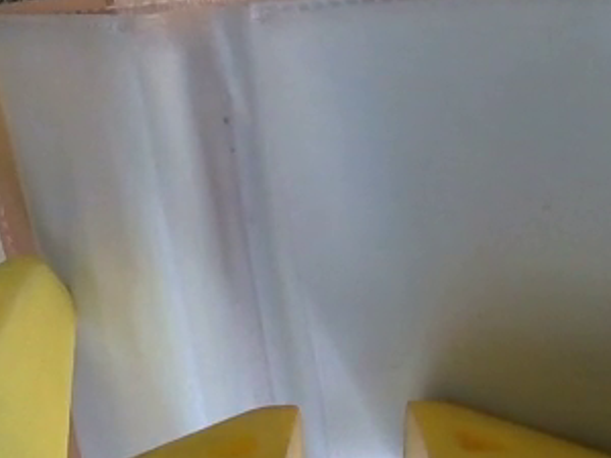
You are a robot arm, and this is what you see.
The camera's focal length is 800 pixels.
shallower of the point at (522, 5) and the point at (127, 226): the point at (522, 5)
estimated depth of the point at (565, 129): 2.8 inches
measured depth of the point at (424, 174): 3.3 inches
farther target (the point at (241, 115), the point at (436, 5)): the point at (241, 115)
the point at (500, 192) distance from viewpoint: 3.1 inches
